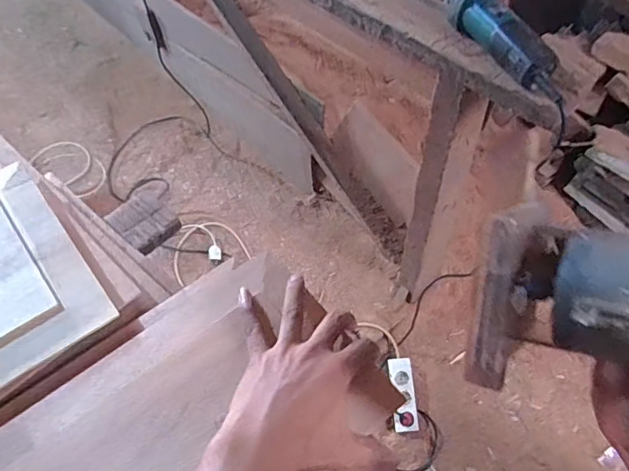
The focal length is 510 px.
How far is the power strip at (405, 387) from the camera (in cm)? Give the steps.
Opposite edges: (398, 357), (407, 433)
Real size ≈ 20.6 cm
Size in pixels = √((407 - 398)² + (433 - 357)²) = 77 px
Distance = focal length × real size / size in pixels = 510 × 20.6 / 77 = 136.4 cm
